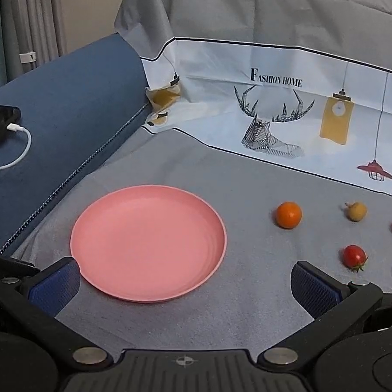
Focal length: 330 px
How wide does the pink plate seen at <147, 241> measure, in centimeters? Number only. 20.0
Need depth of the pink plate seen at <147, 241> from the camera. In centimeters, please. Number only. 42.7
